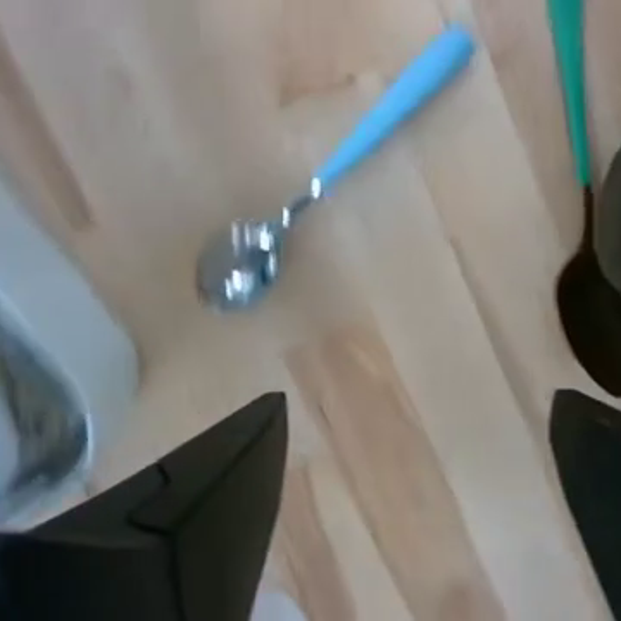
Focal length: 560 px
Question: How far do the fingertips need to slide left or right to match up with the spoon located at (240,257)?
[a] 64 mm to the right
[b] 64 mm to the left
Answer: [b] 64 mm to the left

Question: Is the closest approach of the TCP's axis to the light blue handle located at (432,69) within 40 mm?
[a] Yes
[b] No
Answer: [b] No

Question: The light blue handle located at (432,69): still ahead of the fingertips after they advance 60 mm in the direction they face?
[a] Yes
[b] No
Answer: [a] Yes

